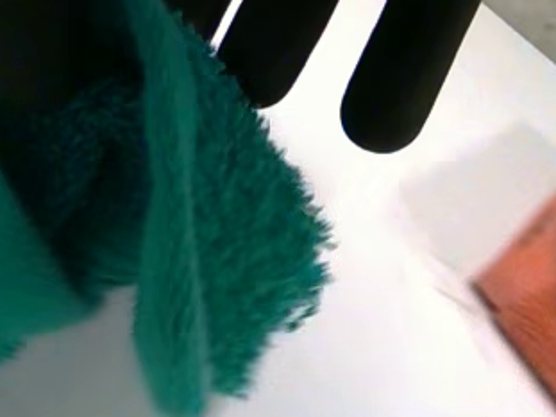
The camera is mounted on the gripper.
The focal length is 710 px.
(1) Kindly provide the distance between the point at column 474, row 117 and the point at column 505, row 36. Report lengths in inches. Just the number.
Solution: 7.2
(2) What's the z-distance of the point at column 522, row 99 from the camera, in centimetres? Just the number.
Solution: 46.8
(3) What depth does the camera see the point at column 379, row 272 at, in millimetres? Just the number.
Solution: 259
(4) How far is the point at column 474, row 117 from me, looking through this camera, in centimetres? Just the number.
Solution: 39.9
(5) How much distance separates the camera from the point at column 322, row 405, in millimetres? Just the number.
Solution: 208
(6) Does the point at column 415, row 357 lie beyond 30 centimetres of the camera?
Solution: no
